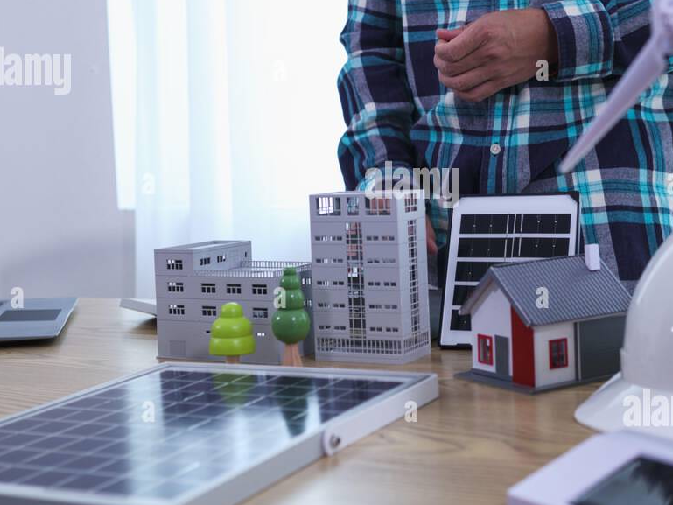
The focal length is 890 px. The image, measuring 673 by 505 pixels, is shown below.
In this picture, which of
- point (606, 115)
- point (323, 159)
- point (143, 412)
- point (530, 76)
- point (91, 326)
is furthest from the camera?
point (323, 159)

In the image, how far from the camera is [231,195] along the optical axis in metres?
2.77

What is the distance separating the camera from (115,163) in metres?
3.07

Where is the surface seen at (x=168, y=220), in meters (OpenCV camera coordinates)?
(-0.53, -0.10, 2.89)

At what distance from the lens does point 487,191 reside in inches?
56.0

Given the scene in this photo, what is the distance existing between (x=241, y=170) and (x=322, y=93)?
13.8 inches

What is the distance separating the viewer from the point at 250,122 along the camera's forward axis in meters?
2.66

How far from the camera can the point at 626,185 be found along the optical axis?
1.36 metres

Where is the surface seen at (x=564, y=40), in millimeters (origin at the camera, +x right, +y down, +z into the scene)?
(318, -296, 1219)

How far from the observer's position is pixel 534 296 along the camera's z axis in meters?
0.91

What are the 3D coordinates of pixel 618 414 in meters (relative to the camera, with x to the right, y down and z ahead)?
(0.25, 0.14, 0.78)

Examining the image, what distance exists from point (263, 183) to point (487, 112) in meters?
1.34

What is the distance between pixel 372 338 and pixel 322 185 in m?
1.55

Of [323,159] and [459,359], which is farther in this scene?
[323,159]

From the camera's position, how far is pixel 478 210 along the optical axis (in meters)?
1.16

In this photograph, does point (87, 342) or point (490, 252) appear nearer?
point (490, 252)

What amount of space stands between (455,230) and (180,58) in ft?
6.16

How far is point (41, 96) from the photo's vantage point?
125 inches

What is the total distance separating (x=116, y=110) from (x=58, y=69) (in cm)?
27

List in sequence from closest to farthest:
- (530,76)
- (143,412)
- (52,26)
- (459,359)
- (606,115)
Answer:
1. (606,115)
2. (143,412)
3. (459,359)
4. (530,76)
5. (52,26)

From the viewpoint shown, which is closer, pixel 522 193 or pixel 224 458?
pixel 224 458

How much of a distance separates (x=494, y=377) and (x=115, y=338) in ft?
2.19

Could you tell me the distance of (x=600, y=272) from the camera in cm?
99
